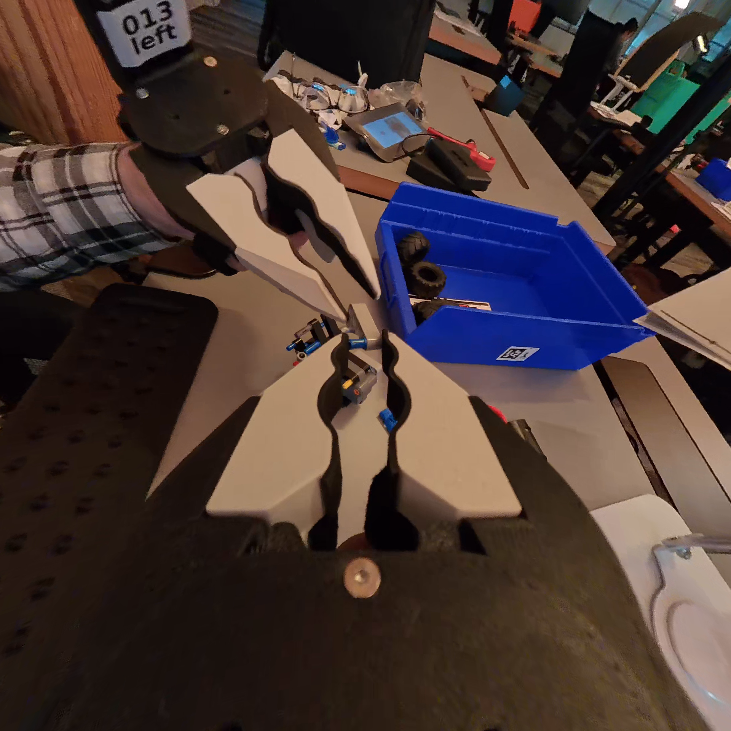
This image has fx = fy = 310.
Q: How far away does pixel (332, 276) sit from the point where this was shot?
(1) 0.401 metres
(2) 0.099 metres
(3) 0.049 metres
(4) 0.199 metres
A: 1
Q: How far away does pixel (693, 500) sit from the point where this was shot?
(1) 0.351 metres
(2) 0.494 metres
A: 1
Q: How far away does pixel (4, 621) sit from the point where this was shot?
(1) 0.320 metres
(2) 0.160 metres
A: 2
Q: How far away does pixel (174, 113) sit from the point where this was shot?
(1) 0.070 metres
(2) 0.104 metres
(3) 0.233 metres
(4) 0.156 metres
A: 4
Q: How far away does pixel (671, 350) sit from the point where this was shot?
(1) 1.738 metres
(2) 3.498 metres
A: 1
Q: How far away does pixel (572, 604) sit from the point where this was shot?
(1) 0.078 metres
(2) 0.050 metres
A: 2
